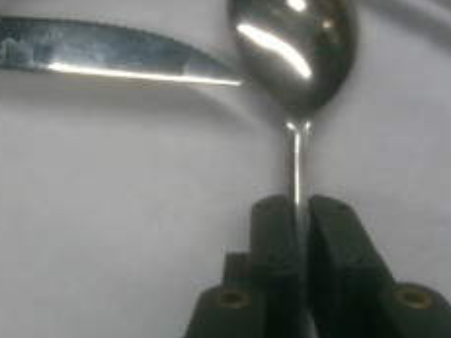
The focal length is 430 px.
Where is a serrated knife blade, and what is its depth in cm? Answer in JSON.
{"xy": [40, 47], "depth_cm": 10.5}
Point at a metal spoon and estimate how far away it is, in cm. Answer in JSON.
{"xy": [295, 32], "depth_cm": 9.2}
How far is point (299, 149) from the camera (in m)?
0.117
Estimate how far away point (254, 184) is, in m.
0.117
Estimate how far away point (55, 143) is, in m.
0.118
